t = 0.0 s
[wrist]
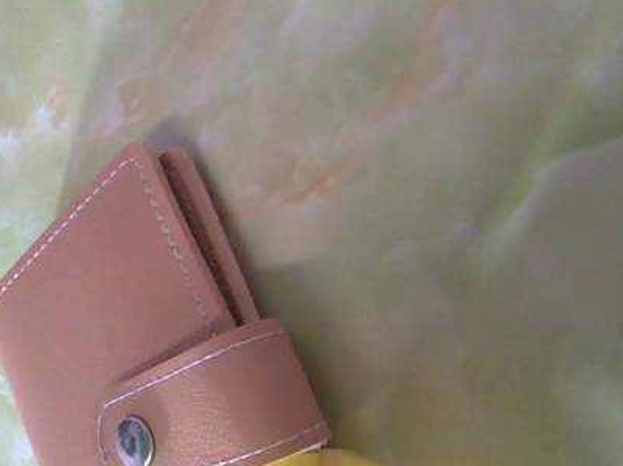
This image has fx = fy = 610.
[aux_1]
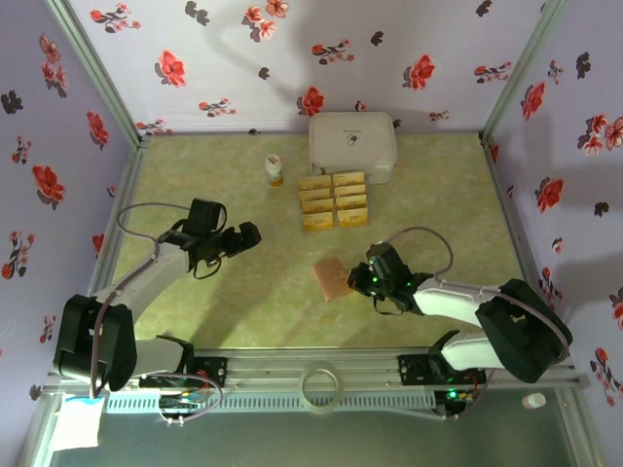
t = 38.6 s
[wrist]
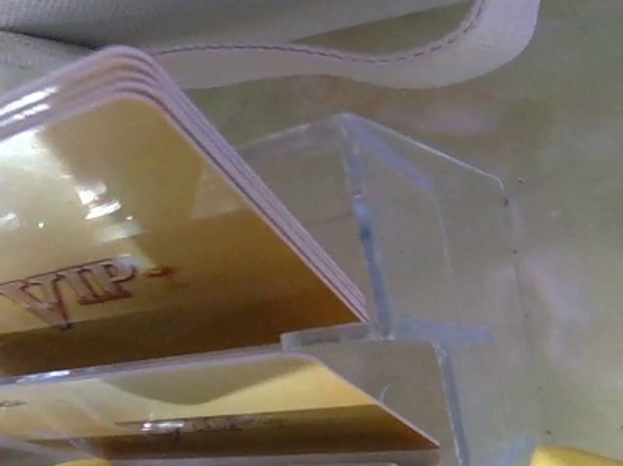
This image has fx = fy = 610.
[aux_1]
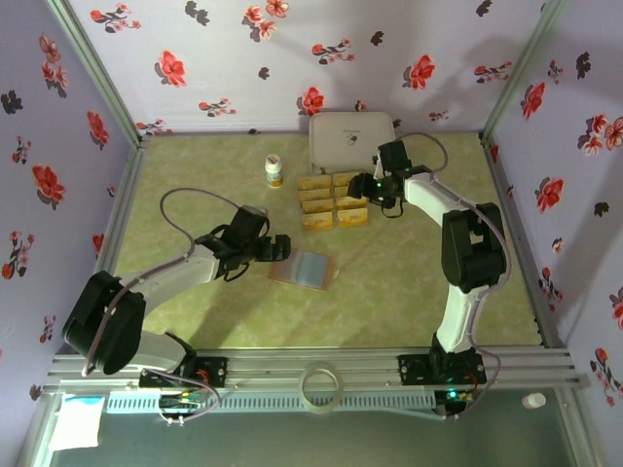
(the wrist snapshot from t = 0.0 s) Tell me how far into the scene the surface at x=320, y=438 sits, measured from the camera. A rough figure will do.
99 mm.
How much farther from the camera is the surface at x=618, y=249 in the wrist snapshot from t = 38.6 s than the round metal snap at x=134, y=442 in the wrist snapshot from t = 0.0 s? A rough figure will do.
29 mm.
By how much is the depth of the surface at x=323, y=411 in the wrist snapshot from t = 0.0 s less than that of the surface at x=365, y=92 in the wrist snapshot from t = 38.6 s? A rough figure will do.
57 mm.
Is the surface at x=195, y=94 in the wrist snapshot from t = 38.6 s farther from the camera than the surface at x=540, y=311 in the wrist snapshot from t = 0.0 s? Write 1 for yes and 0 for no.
1
